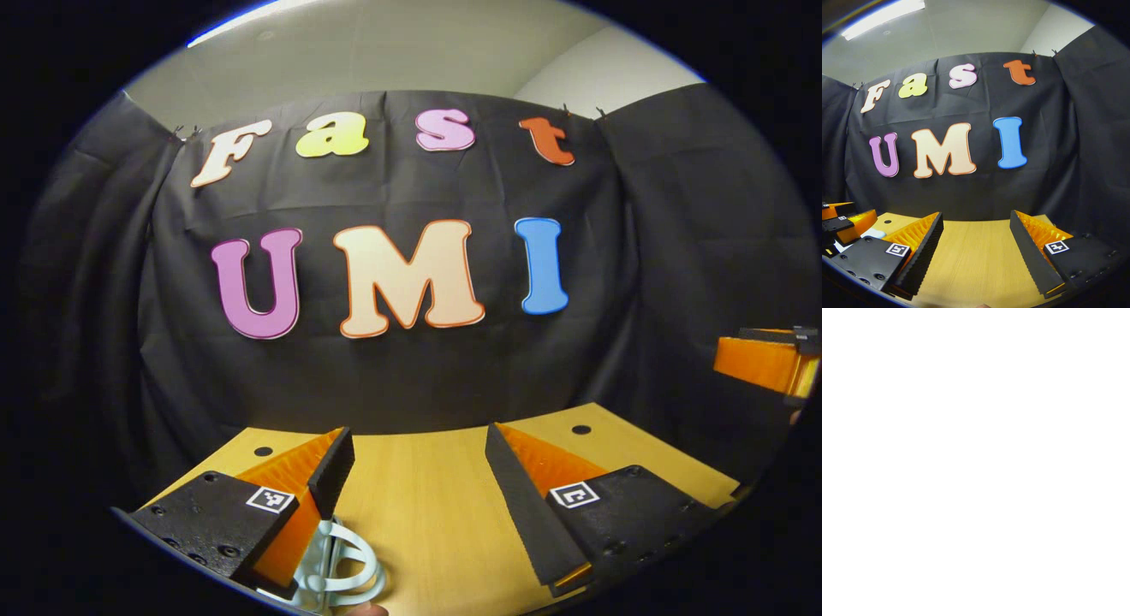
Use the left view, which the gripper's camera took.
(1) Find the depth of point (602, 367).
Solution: ~67 centimetres.
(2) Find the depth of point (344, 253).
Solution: ~65 centimetres.
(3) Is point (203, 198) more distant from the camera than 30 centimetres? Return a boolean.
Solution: True
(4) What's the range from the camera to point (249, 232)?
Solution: ~64 centimetres.
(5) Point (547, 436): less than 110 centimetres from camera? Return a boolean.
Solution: True
